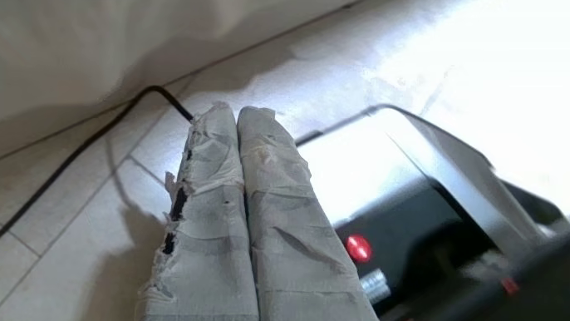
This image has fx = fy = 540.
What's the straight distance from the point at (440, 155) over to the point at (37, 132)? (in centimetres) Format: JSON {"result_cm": 46.7}
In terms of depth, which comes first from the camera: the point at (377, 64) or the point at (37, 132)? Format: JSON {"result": "point at (37, 132)"}
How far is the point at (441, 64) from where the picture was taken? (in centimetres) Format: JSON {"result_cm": 96.5}
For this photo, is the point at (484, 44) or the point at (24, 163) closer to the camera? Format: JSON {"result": "point at (24, 163)"}
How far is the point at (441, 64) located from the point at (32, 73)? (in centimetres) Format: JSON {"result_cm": 74.0}
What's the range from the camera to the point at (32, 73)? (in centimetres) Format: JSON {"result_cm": 38.0}
